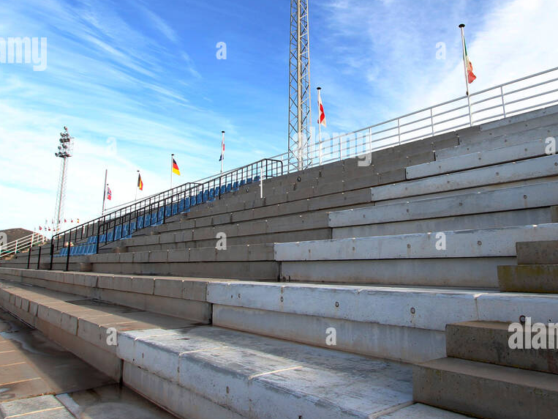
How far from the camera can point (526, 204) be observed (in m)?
4.39

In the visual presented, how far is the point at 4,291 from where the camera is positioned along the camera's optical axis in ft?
45.6

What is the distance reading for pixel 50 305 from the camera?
8.37 meters

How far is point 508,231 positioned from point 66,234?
98.1ft

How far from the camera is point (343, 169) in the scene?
1143cm

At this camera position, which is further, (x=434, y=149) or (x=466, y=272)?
(x=434, y=149)

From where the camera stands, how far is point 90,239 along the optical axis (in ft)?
80.5

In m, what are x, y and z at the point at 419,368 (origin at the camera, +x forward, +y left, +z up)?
(2.33, -0.80, -0.89)

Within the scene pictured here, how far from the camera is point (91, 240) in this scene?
24054 mm

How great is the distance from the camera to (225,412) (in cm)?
316

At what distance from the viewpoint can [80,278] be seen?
37.3 ft

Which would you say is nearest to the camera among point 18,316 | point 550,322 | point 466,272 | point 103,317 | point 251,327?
point 550,322

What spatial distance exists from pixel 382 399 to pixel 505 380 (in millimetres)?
716

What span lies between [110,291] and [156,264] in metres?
1.99

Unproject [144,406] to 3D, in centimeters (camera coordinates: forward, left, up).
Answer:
(409, 118, -176)

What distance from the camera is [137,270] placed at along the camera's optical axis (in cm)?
1221

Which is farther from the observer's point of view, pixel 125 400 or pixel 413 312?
pixel 125 400

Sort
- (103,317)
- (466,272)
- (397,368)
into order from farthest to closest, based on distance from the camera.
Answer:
(103,317) → (466,272) → (397,368)

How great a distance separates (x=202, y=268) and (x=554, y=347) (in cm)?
741

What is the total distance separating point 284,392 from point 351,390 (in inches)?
15.9

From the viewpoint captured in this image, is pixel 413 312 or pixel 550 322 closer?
pixel 550 322

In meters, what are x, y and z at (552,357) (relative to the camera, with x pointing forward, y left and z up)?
(2.05, -1.42, -0.77)

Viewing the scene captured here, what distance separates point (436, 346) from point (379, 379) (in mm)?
540
